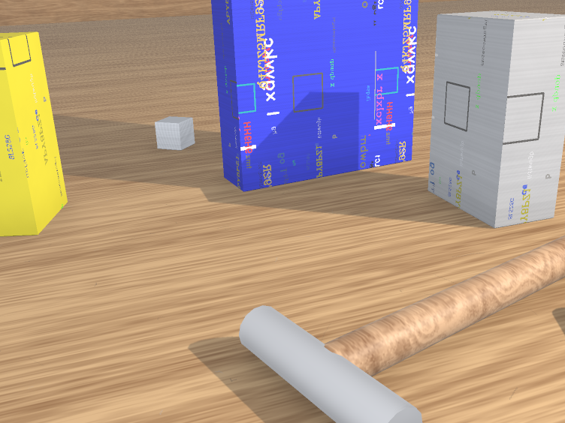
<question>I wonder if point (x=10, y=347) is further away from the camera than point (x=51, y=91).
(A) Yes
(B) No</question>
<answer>(B) No</answer>
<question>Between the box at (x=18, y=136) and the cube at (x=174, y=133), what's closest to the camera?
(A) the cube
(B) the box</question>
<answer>(B) the box</answer>
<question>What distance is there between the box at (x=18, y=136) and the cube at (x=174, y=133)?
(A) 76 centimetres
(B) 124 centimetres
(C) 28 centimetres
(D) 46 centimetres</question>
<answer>(C) 28 centimetres</answer>
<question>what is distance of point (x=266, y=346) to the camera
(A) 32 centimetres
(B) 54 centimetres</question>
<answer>(A) 32 centimetres</answer>
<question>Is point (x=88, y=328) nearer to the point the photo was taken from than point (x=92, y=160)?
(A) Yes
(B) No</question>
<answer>(A) Yes</answer>
